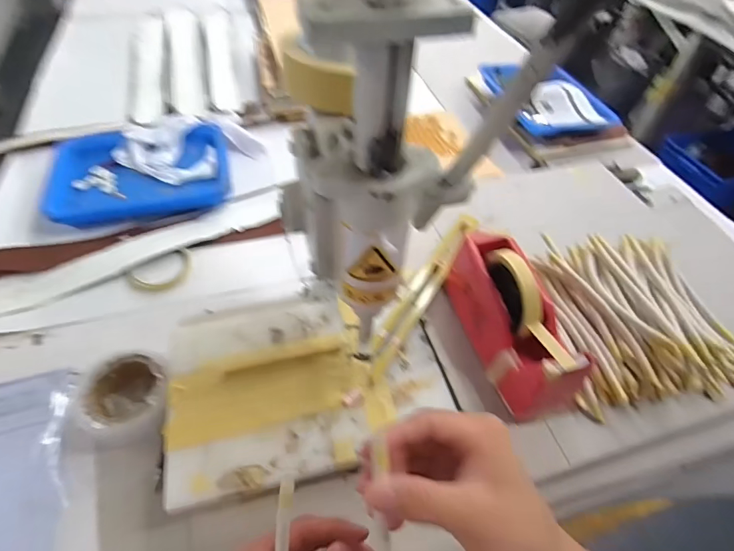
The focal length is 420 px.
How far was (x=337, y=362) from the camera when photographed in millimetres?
479

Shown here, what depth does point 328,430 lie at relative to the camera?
16.94 inches

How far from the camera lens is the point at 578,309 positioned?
1.633 ft

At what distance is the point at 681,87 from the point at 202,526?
6.701ft

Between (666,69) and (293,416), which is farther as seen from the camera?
(666,69)

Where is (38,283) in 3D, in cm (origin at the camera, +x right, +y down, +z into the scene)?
(-46.7, 1.2, 59.4)

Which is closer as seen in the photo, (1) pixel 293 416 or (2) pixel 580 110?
(1) pixel 293 416

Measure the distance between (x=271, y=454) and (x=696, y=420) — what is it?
17.87 inches

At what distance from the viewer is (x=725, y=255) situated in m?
0.66

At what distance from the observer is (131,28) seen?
3.679ft

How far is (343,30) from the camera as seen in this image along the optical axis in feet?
0.67

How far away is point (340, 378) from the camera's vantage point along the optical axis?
1.540 feet

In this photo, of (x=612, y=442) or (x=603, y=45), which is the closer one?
(x=612, y=442)

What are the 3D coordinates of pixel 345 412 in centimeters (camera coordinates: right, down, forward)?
(-2.3, 14.4, 44.0)

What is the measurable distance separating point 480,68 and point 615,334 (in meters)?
0.73

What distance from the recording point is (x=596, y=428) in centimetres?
43.9

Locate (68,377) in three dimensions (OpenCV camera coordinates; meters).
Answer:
(-0.358, 0.122, 0.500)

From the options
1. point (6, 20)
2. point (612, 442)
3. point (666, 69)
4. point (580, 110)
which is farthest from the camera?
point (6, 20)

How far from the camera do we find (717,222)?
0.68m

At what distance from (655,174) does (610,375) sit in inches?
21.60

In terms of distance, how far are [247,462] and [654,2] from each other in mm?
2176

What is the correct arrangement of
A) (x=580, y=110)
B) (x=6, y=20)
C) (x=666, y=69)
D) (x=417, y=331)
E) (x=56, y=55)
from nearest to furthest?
1. (x=417, y=331)
2. (x=580, y=110)
3. (x=56, y=55)
4. (x=666, y=69)
5. (x=6, y=20)

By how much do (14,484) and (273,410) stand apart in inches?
10.89
